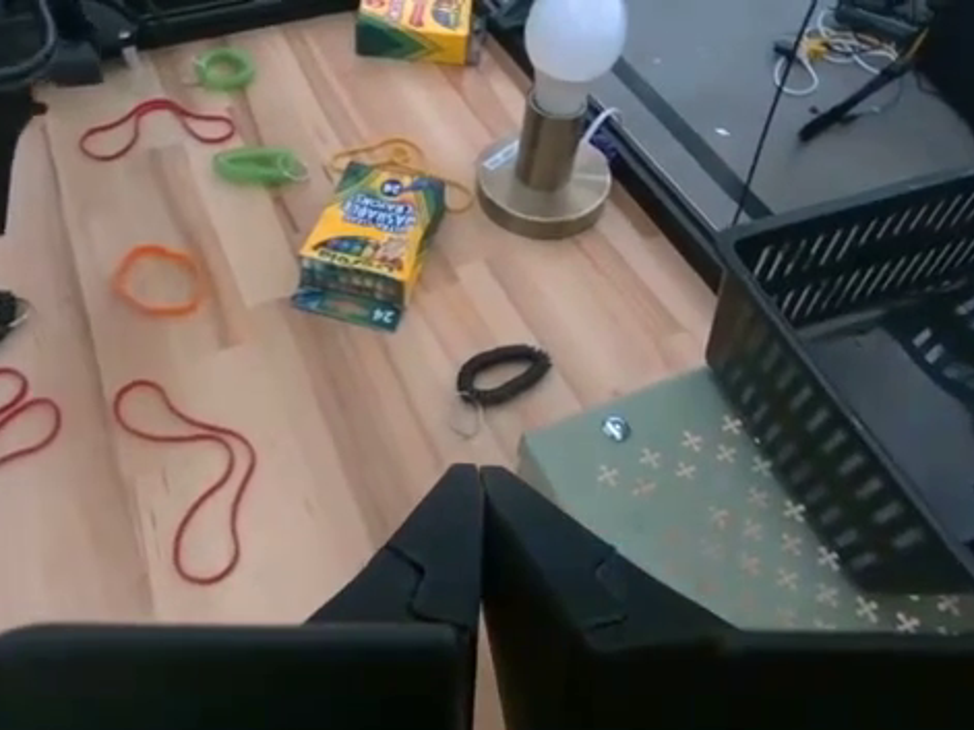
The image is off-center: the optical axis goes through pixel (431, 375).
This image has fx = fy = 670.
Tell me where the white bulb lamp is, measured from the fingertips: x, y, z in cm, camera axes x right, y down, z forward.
[7.2, -16.0, 35.4]
